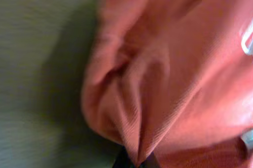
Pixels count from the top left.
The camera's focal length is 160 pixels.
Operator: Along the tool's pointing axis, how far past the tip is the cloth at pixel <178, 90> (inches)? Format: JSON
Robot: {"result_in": 1.0}
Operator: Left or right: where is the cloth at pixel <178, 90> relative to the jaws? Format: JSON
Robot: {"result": "right"}
